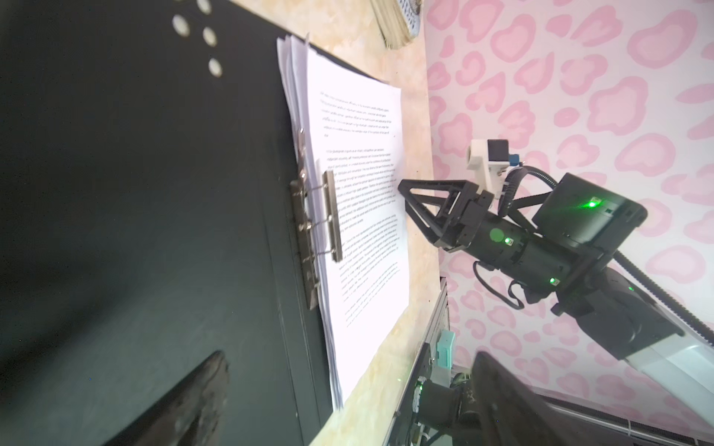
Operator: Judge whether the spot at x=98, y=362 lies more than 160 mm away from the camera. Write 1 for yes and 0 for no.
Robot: 0
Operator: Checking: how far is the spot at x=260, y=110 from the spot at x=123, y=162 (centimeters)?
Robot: roughly 8.4 cm
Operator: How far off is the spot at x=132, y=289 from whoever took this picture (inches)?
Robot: 4.4 in, roughly.
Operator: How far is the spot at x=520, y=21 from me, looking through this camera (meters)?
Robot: That's 0.471 m.
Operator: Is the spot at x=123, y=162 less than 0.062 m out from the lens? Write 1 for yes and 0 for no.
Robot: 0
